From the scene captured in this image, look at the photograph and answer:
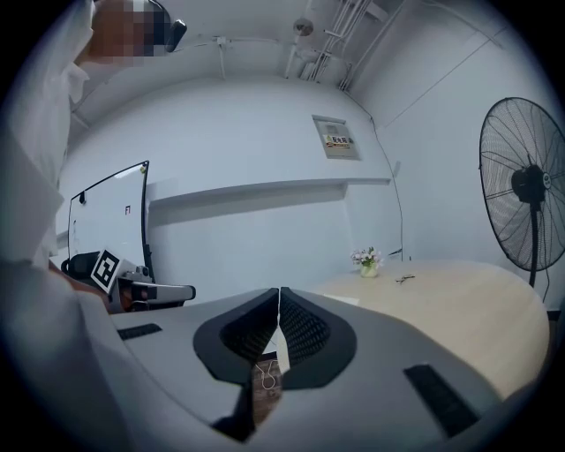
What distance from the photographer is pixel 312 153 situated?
1.06 m

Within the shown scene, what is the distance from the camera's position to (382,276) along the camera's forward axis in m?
0.62

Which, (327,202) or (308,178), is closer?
(308,178)

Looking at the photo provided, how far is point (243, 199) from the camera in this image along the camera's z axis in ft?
3.43

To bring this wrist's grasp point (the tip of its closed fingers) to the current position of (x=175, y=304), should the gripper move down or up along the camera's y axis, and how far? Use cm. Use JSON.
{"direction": "down", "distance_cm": 8.5}

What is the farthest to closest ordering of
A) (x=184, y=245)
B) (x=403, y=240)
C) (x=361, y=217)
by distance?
(x=403, y=240) → (x=361, y=217) → (x=184, y=245)

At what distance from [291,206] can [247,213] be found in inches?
14.54

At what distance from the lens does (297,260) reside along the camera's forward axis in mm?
1063

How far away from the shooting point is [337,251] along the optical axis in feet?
3.78

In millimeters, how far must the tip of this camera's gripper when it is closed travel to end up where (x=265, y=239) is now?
941

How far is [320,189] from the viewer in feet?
3.96

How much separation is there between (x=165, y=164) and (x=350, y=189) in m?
1.59

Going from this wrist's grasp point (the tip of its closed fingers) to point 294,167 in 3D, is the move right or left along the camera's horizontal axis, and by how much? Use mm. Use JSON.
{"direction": "right", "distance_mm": 85}

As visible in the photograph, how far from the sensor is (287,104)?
111.0cm

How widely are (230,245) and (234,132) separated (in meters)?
0.92

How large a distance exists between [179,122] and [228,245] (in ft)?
4.03

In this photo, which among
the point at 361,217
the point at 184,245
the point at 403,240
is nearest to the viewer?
the point at 184,245

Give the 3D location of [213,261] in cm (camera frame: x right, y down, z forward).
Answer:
(-53.9, 28.8, 92.5)

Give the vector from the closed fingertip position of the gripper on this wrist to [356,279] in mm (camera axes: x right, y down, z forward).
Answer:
(429, 275, 595)

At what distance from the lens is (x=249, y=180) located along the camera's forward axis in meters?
0.91

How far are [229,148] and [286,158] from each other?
458 mm

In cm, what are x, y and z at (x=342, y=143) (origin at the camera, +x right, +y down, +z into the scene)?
(60.1, -83.9, 121.4)

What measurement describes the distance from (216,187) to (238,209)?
0.25 m

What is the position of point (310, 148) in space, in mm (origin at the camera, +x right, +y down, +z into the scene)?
(224, -651, 1064)

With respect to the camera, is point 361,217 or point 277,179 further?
point 361,217

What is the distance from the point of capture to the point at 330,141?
1.18 metres

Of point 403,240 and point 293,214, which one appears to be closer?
point 293,214
